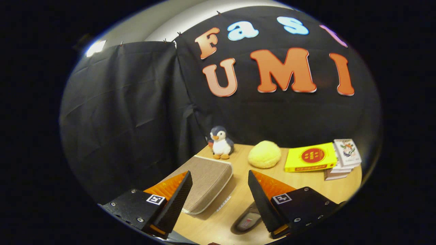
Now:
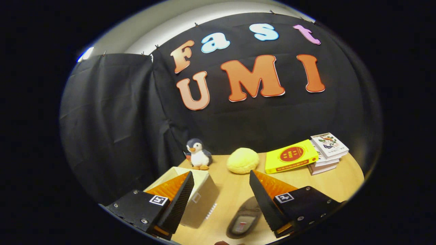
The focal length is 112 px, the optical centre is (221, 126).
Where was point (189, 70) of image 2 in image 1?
[216, 56]
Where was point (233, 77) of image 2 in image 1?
[263, 67]
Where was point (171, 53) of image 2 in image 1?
[196, 40]
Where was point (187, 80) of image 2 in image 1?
[214, 66]
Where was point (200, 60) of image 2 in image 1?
[227, 47]
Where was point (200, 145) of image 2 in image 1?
[224, 134]
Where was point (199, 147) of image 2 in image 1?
[223, 135]
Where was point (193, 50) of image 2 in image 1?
[219, 37]
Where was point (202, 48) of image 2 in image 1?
[229, 36]
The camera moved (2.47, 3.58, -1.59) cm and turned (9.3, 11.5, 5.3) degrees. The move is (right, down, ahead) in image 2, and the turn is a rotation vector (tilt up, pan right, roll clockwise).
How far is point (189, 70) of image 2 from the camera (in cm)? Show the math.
Match in image 1: (216, 56)
Lens distortion: too large to triangulate
Depth ~ 76.6 cm
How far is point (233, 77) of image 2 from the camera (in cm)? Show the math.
Match in image 1: (263, 67)
Lens distortion: too large to triangulate
Depth ~ 66.5 cm
